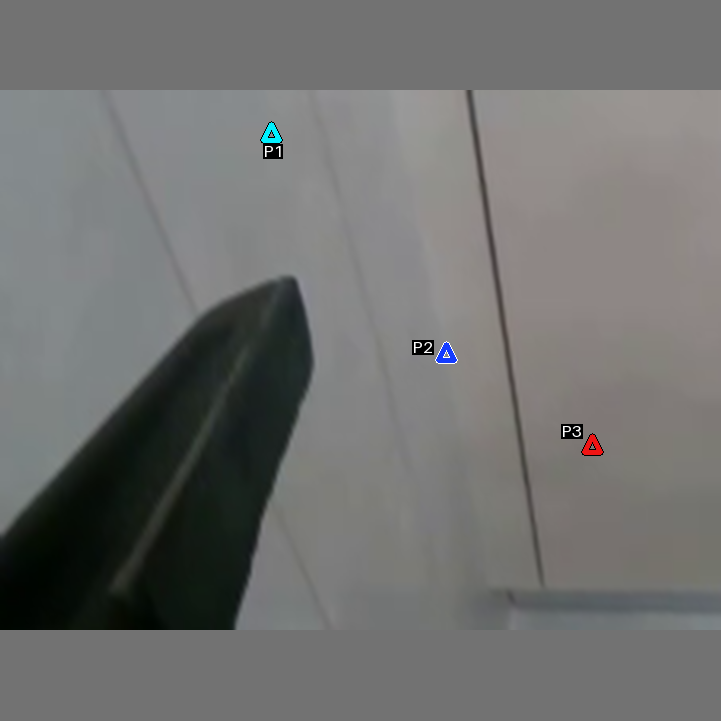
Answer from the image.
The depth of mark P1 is 32.6 cm.
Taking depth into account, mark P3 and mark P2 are 11.0 cm apart.
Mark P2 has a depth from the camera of 57.1 cm.
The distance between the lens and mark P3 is 60.6 cm.
